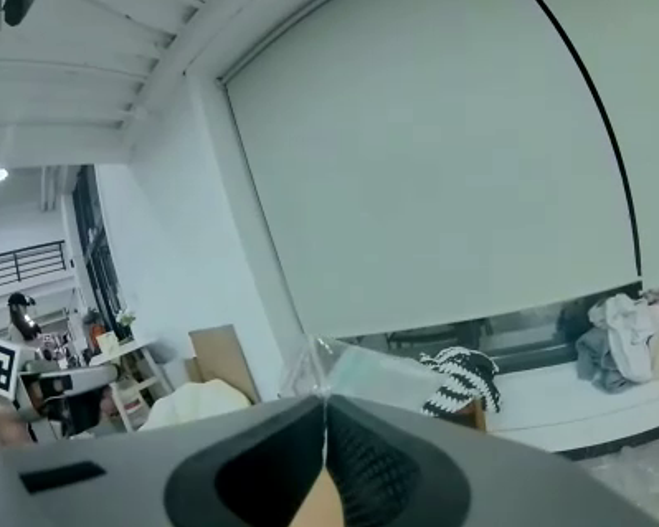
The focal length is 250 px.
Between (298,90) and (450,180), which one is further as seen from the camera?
(298,90)

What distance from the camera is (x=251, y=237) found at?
141.4 cm

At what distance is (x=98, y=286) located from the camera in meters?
4.099

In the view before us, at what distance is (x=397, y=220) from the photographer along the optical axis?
3.714 ft

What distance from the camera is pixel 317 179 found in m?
1.283

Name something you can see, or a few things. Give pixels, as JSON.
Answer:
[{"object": "small clear plastic package", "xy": [377, 375]}]

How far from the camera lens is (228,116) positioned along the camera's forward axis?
146.8cm

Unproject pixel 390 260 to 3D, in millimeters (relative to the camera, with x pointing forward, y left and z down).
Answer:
(1183, -294, -17)

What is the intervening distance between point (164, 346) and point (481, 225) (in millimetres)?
2868

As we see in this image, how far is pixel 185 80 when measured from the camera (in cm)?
136.8

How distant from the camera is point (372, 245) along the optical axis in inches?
47.80

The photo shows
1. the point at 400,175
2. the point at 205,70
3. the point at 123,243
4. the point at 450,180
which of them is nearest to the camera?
the point at 450,180

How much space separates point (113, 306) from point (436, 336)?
17.592 feet

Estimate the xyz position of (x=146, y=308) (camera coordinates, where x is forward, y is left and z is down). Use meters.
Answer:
(2.285, 1.954, 0.458)

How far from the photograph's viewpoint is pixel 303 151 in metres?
1.291

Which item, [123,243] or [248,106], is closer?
[248,106]

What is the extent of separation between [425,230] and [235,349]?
139.3cm

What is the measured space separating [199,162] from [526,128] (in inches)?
67.66
